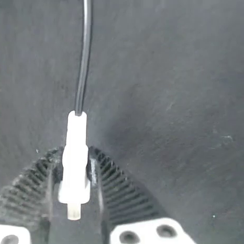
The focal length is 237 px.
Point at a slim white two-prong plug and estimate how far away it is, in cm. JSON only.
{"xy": [74, 157], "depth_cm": 11.5}
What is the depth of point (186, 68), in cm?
15.2
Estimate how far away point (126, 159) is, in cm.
16.4
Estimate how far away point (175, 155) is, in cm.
16.5
